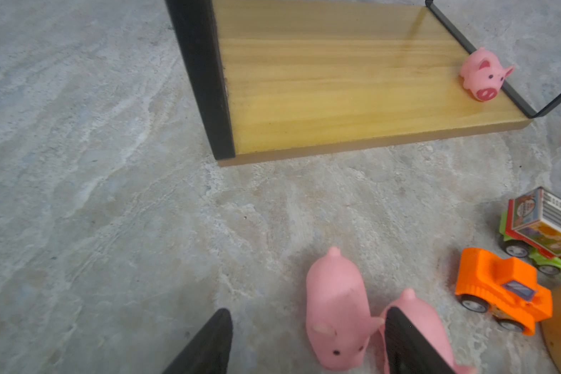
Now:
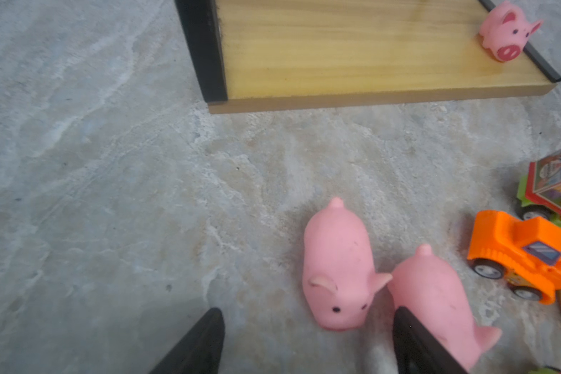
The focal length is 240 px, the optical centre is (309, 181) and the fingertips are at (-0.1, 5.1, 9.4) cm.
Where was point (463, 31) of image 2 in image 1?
[446, 73]
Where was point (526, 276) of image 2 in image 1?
[507, 311]
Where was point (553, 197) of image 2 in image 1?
[529, 234]
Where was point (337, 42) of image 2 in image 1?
[331, 93]
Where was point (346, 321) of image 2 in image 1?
[346, 362]
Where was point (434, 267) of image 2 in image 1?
[417, 310]
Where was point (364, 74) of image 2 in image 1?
[356, 122]
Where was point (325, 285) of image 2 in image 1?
[325, 331]
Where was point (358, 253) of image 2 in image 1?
[354, 299]
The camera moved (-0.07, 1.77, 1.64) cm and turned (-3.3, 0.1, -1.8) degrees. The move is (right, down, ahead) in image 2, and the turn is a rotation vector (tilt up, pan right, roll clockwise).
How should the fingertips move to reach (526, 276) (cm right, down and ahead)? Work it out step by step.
Same point in image 1: (507, 311)
Lens distortion: small
Without the rotation = (507, 311) rotated by (3.3, -0.1, 1.8) degrees = (497, 299)
Shift in x = 497 - 526 = -29 px
Pixels from centre = 497 - 309 = 188 px
Depth = (focal length · move right - pixels from centre · move ahead) / shift = (240 · (-0.07) - 188 · 1.64) / (-29) = (-16.8 - 308.32) / (-29) = -325.12 / (-29) = 11.2 cm
Right of the camera ≈ 10.2 cm
Down from the camera ≈ 4.2 cm
Offset = (right, down, depth) - fingertips = (10.2, 4.2, 11.2) - (-0.1, 5.1, 9.4) = (10.3, -0.9, 1.8) cm
Would closing now pinch that exact spot? no
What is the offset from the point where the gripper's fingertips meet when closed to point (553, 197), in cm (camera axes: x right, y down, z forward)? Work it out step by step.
Same point in image 1: (529, 234)
Lens distortion: small
Without the rotation = (529, 234) rotated by (3.3, -0.1, 1.8) degrees = (524, 226)
Shift in x = 524 - 553 = -29 px
Pixels from centre = 524 - 309 = 215 px
Depth = (focal length · move right - pixels from centre · move ahead) / shift = (240 · (-0.07) - 215 · 1.64) / (-29) = (-16.8 - 352.6) / (-29) = -369.4 / (-29) = 12.7 cm
Right of the camera = (x - centre x) · depth / focal length = (553 - 309) · 12.7 / 240 = 12.9 cm
Down from the camera = (y - centre y) · depth / focal length = (197 - 181) · 12.7 / 240 = 0.8 cm
Offset = (right, down, depth) - fingertips = (12.9, 0.8, 12.7) - (-0.1, 5.1, 9.4) = (13.0, -4.3, 3.3) cm
Would closing now pinch that exact spot? no
